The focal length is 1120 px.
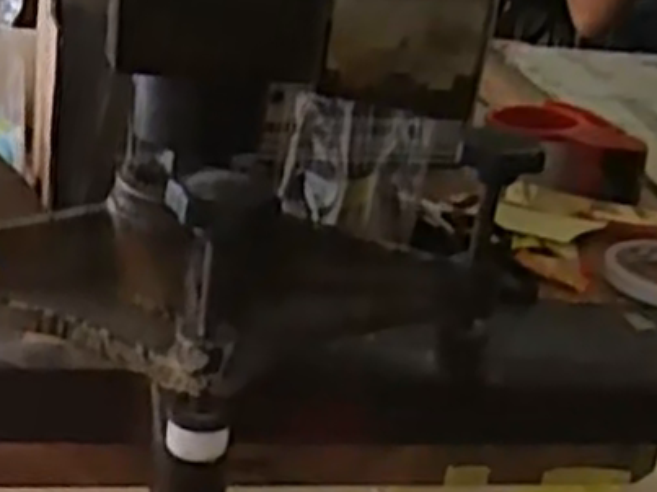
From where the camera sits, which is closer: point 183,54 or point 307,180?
point 183,54

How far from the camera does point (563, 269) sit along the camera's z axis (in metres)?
0.787

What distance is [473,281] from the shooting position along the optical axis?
47.2 cm

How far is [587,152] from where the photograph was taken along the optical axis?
89.1 centimetres

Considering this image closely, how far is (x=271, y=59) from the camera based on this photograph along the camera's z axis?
0.394 m

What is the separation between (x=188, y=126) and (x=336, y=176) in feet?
0.948

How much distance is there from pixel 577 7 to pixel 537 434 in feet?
6.106

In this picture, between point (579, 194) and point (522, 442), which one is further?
point (579, 194)

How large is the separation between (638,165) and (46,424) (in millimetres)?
525

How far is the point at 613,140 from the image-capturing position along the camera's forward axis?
2.944ft

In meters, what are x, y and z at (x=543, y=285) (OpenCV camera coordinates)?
(0.142, 0.027, 0.757)

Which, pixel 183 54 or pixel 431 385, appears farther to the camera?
pixel 431 385

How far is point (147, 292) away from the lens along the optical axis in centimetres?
41.0

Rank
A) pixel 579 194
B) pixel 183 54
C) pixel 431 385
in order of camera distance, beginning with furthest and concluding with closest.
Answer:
pixel 579 194 → pixel 431 385 → pixel 183 54

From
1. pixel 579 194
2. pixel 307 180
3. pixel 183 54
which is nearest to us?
pixel 183 54

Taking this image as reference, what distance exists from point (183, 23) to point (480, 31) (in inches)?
13.85

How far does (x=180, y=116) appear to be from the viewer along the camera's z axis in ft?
1.314

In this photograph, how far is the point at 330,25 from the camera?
66.9cm

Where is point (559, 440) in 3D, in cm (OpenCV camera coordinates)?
(10.3, 8.7, 51.0)

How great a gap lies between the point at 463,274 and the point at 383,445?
0.084 m

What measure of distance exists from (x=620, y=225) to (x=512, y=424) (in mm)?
391

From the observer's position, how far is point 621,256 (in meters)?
0.814

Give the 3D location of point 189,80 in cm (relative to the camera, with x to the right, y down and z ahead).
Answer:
(-4.9, -5.8, 39.2)
